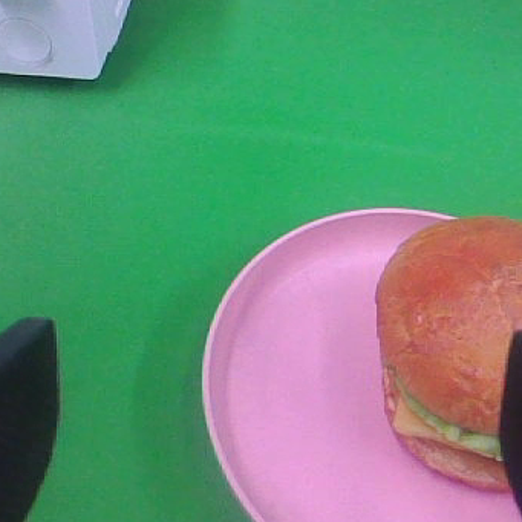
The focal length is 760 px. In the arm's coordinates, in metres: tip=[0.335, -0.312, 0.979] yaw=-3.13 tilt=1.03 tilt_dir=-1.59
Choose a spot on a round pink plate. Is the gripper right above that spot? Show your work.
Round pink plate: pixel (290, 421)
Going straight down, the gripper lands: below the picture
Gap right in the picture ≈ 0.020 m
Gap up in the picture ≈ 0.087 m
Picture right, in the arm's axes = (cos(yaw), sin(yaw)) = (cos(-3.13), sin(-3.13)) = (-1.000, -0.012)
Picture up, in the arm's axes = (-sin(yaw), cos(yaw)) = (0.012, -1.000)
Move = gap right × picture right + gap up × picture up = 0.020 × (-1.000, -0.012) + 0.087 × (0.012, -1.000) = (-0.019, -0.087) m
Goal = tip + move = (0.335, -0.312) + (-0.019, -0.087) = (0.316, -0.399) m
Length of the move = √((-0.019)² + (-0.087)²) = 0.089 m
Lined up (within 0.02 m)? 0.089 ≥ 0.02, so no
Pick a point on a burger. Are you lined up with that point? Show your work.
Burger: pixel (489, 329)
Going straight down, the gripper lands: below the picture
Gap right in the picture ≈ 0.093 m
Gap up in the picture ≈ 0.092 m
Picture right, in the arm's axes = (cos(yaw), sin(yaw)) = (cos(-3.13), sin(-3.13)) = (-1.000, -0.012)
Picture up, in the arm's axes = (-sin(yaw), cos(yaw)) = (0.012, -1.000)
Move = gap right × picture right + gap up × picture up = 0.093 × (-1.000, -0.012) + 0.092 × (0.012, -1.000) = (-0.092, -0.093) m
Goal = tip + move = (0.335, -0.312) + (-0.092, -0.093) = (0.243, -0.405) m
Length of the move = √((-0.092)² + (-0.093)²) = 0.131 m
Lined up (within 0.02 m)? 0.131 ≥ 0.02, so no
